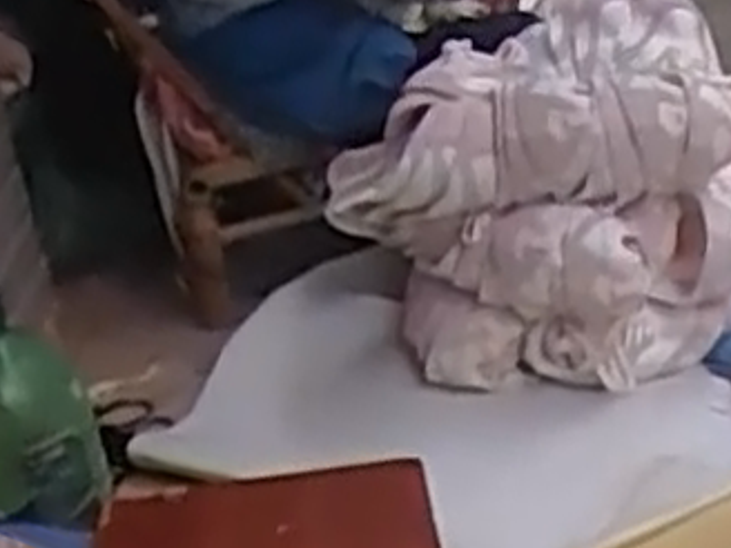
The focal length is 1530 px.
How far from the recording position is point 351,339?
1917 millimetres

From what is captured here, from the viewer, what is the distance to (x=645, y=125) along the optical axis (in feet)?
5.28

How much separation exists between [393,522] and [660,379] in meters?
0.68

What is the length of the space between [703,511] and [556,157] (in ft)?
1.44

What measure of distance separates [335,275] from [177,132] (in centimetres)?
28.3

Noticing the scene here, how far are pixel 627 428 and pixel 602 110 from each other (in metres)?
0.35

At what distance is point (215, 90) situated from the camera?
202.8 cm

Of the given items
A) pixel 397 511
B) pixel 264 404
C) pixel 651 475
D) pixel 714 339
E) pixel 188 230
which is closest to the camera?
pixel 397 511

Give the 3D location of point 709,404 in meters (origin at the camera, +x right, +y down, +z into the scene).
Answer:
(0.362, 0.138, 1.588)

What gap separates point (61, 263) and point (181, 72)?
0.45m

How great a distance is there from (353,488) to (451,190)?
1.899 feet

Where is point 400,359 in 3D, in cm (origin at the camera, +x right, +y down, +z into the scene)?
(4.2, 10.3, 185.1)

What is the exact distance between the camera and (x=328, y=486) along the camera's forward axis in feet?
3.76

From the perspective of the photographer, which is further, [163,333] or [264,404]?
[163,333]

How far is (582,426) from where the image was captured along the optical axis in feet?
5.53

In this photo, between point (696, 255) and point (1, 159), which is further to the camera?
point (1, 159)

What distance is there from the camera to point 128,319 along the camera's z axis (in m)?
2.20

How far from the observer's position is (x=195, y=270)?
2.16 metres

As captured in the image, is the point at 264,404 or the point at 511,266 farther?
the point at 264,404

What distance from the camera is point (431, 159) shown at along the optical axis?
166.5 cm

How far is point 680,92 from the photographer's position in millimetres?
1582

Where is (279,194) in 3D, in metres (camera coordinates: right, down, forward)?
(-0.114, -0.106, 2.069)

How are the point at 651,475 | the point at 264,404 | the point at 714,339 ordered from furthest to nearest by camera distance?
the point at 264,404 → the point at 714,339 → the point at 651,475
